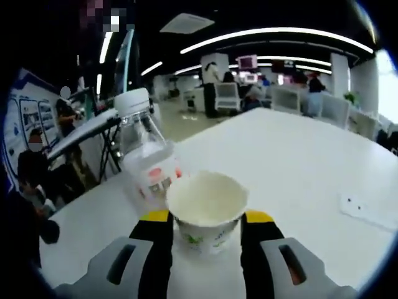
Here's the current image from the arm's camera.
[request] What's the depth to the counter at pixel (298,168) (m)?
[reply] 0.226
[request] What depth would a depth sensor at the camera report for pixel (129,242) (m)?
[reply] 0.054
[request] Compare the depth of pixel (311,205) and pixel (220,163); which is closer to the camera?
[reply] pixel (311,205)
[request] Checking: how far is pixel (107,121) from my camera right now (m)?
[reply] 0.236
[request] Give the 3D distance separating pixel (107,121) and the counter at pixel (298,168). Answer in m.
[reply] 0.430
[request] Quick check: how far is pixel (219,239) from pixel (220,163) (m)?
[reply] 0.208
